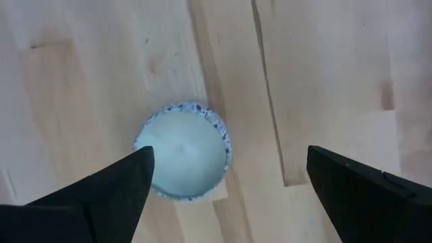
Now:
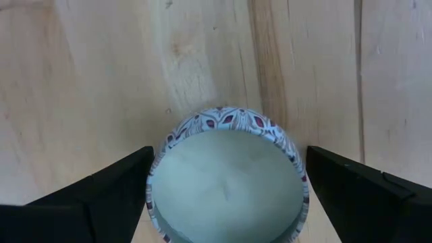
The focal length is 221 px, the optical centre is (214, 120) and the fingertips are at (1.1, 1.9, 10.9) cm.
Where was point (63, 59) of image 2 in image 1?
[79, 77]
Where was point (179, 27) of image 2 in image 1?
[153, 55]
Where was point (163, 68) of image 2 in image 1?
[144, 80]
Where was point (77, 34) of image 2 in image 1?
[89, 61]
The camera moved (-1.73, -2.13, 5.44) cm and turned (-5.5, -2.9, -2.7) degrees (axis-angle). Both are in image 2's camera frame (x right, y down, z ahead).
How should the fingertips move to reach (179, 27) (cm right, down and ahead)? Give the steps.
Same point in image 1: (153, 55)
Lens distortion: small, but there's too little parallax to triangulate reliably
Depth ~ 9.6 cm
Right of the camera = (x - centre x) * depth / focal length = (179 - 214) * 9.6 / 221 = -1.5 cm
Down from the camera = (y - centre y) * depth / focal length = (27 - 120) * 9.6 / 221 = -4.0 cm
Offset = (right, down, depth) - fingertips = (-1.5, -4.0, 9.6) - (1.1, 1.9, 10.9) = (-2.6, -5.9, -1.3) cm
Between the fingers? no
